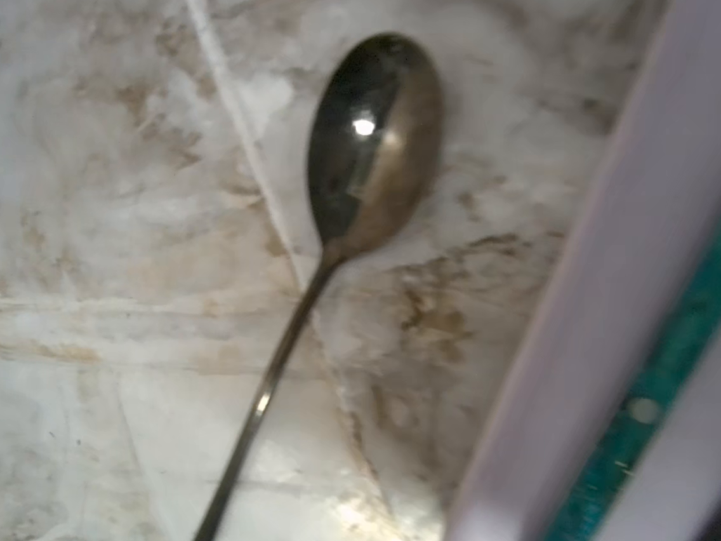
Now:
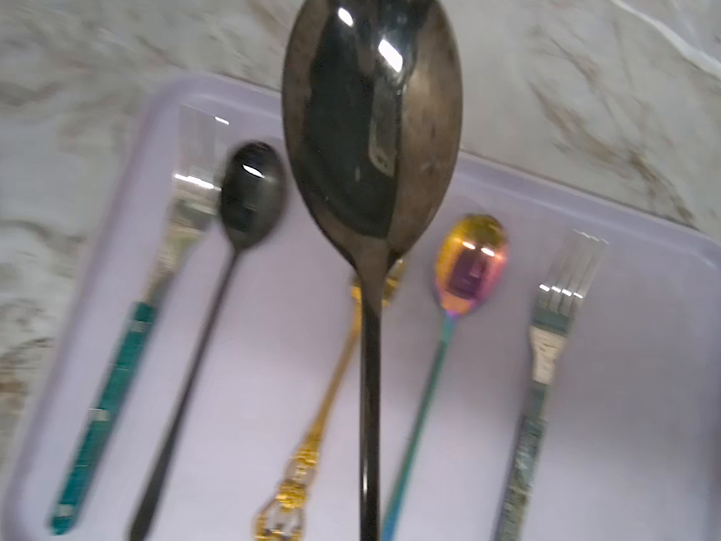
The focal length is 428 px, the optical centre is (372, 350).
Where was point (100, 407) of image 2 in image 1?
[641, 392]
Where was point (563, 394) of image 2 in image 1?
out of view
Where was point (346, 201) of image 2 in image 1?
moved
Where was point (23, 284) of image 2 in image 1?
[472, 126]
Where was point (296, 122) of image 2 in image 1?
moved
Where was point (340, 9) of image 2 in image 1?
moved
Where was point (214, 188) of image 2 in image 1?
out of view
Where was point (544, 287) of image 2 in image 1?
out of view
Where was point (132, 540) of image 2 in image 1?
out of view
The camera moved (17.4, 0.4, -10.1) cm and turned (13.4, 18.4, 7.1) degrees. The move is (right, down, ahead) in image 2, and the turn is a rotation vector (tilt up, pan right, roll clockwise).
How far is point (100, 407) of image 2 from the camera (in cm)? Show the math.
Same point in image 1: (641, 392)
Lens distortion: small
With the camera's turn undone = (641, 392) rotated by (-13.4, -18.4, -7.1) degrees = (492, 462)
Shift in x = 492 - 100 = 392 px
Pixels from centre = 492 - 372 = 120 px
Depth = (focal length · move right - pixels from centre · move ahead) / shift = (428 · 17.4 - 120 · (-10.1)) / 392 = (7447.2 - (-1212)) / 392 = 8659.2 / 392 = 22.1 cm
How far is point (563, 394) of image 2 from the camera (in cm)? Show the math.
Same point in image 1: out of view, so can't triangulate
Estimated depth ≈ 25.6 cm
